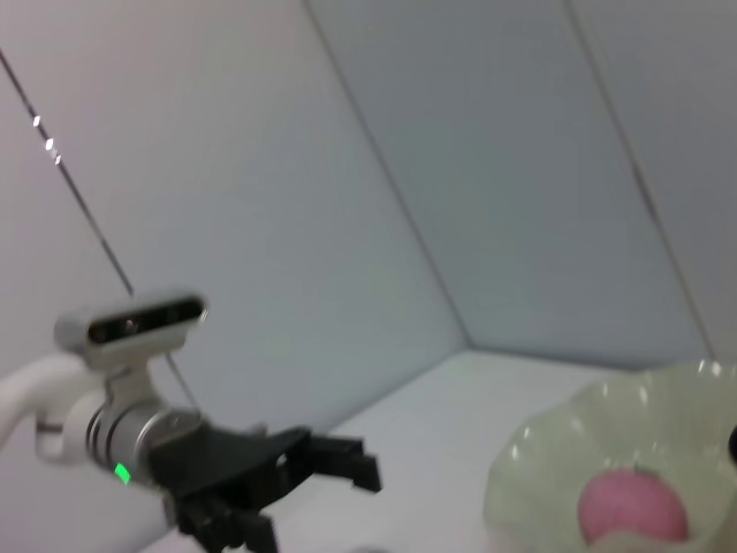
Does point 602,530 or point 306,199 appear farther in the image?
point 306,199

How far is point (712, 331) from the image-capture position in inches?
23.45

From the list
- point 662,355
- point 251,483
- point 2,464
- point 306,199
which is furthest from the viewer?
point 306,199

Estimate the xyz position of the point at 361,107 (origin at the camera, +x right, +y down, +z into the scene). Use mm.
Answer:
(-20, -226, 926)

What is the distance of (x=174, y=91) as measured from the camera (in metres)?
0.85

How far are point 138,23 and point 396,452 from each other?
0.58 meters

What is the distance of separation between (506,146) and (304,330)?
36.8cm

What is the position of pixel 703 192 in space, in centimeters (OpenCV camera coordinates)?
(24.9, -6.5, 53.6)

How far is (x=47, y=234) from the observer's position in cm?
80.4

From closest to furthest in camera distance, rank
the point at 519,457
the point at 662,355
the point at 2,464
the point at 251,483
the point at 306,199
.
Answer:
the point at 251,483, the point at 519,457, the point at 662,355, the point at 2,464, the point at 306,199

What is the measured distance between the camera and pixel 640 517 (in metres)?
0.41

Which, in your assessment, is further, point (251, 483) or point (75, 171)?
point (75, 171)

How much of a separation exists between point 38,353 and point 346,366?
37.2cm

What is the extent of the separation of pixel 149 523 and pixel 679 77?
0.74m

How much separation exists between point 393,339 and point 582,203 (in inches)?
15.01

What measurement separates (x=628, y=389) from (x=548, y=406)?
0.512 ft

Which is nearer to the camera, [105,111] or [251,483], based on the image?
[251,483]

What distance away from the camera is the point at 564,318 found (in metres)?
0.77

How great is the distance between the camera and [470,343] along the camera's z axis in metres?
0.99

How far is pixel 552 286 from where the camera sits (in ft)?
2.49

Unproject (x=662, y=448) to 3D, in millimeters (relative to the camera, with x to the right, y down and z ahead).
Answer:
(215, 128, 528)

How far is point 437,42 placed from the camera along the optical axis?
722 millimetres

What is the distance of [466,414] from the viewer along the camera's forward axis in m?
0.77
